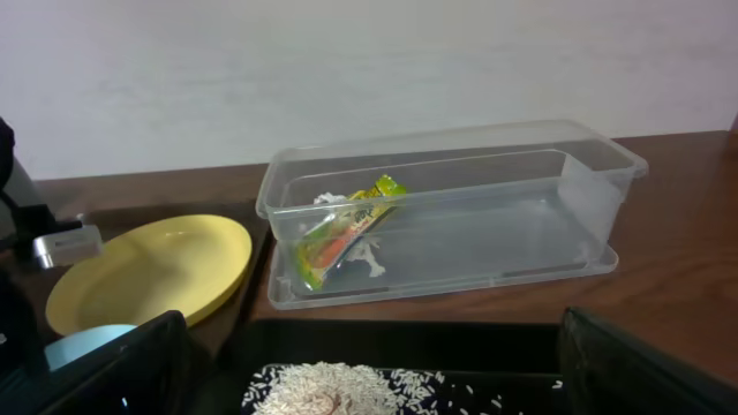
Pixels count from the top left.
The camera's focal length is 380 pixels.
Test item: indicate whether the light blue bowl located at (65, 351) is located left or right of the gripper.
left
What's the z-distance of the snack wrapper from the camera (meters)? Just the number.
0.334
In the gripper's own frame, what's the up/down move from the current aim to the light blue bowl (meters)?
down 0.128
What forward advance puts the fingertips level with the light blue bowl (meters)? Just the number.
0.119
For the snack wrapper, what's the left/right correction for the gripper (meters)?
left 0.034
